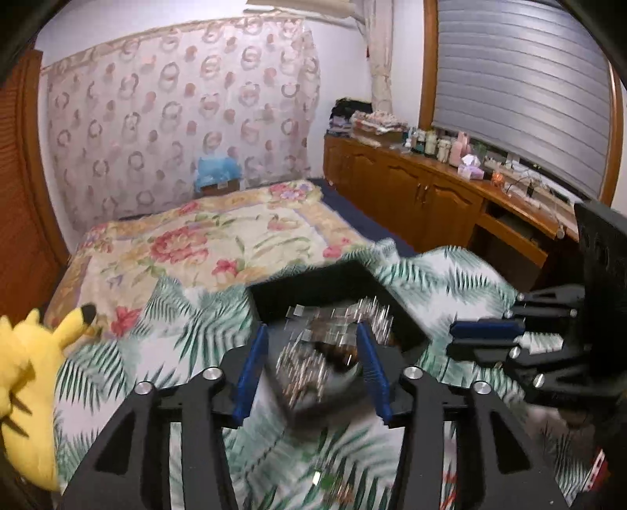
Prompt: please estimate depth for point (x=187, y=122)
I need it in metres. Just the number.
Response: 1.401

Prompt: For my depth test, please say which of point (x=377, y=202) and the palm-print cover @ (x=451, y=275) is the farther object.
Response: point (x=377, y=202)

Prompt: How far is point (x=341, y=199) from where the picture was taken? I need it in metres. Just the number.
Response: 1.291

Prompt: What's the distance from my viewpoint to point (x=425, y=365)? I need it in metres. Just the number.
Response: 0.219

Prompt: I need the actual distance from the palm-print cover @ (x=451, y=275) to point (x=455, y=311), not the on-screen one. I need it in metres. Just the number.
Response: 0.082

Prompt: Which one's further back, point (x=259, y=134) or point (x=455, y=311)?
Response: point (x=259, y=134)

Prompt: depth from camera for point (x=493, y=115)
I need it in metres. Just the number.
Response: 1.019

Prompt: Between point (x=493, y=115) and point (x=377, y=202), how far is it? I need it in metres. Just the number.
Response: 1.115

